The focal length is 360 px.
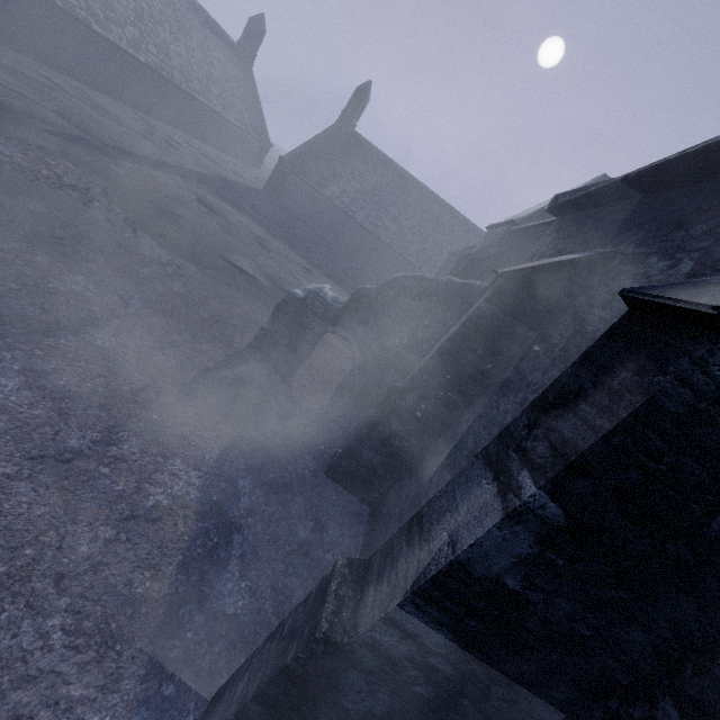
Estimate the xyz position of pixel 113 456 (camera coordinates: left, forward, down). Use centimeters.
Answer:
(323, 470, 126)

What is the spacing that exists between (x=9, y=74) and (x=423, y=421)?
70.0ft

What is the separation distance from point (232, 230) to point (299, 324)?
9.08 metres

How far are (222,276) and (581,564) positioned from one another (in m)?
11.8

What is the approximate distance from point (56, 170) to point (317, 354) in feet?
29.8

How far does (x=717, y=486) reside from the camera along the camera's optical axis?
142 centimetres

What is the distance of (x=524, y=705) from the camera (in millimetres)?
1972

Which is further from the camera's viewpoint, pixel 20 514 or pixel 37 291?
pixel 37 291

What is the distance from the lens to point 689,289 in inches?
62.0

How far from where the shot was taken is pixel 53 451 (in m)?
4.30

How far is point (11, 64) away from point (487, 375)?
23.9 metres

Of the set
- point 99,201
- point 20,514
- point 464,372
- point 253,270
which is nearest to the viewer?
point 20,514

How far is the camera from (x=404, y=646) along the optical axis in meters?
2.01

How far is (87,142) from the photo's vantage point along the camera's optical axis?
45.1ft

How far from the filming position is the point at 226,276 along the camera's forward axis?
11734mm

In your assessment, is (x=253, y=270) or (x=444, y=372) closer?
(x=444, y=372)

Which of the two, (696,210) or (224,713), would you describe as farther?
(696,210)

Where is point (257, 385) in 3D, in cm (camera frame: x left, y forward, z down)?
(227, 794, 56)

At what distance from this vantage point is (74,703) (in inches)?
114

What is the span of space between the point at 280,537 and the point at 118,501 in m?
2.17

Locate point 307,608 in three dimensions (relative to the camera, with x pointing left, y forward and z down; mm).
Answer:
(378, 2604, 1794)

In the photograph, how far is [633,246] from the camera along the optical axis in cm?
468

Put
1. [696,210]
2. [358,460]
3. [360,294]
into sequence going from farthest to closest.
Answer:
1. [360,294]
2. [358,460]
3. [696,210]
